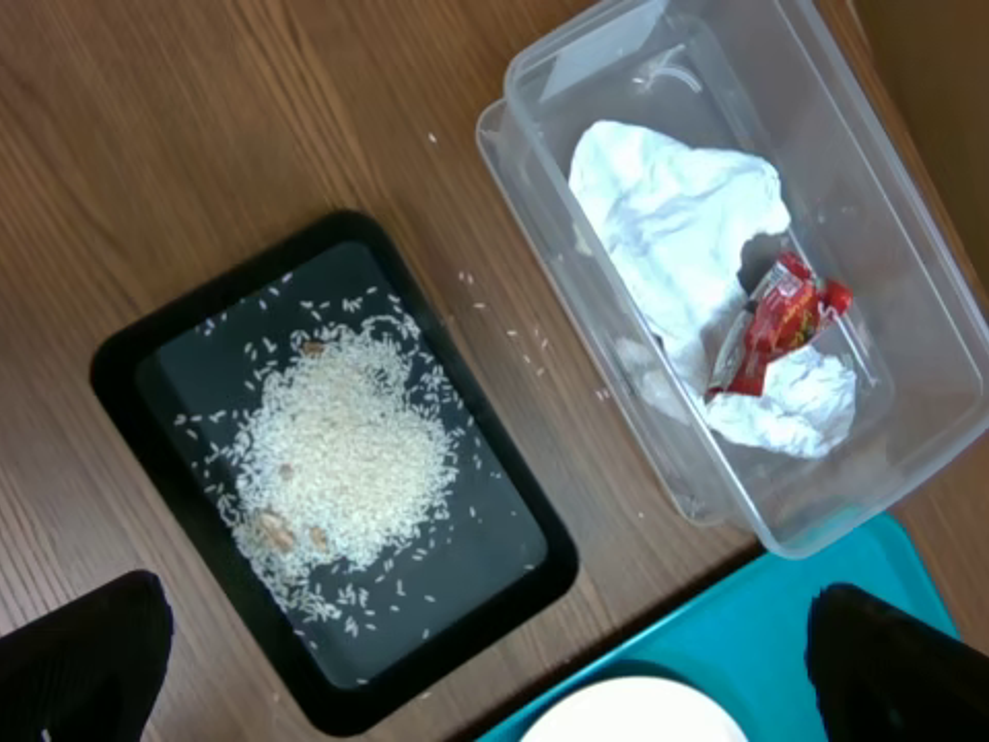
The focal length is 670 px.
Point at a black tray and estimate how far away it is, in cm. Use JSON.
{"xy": [493, 569], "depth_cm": 44.0}
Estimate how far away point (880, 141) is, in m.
0.385
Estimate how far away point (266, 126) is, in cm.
42.3
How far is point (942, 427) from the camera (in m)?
0.399
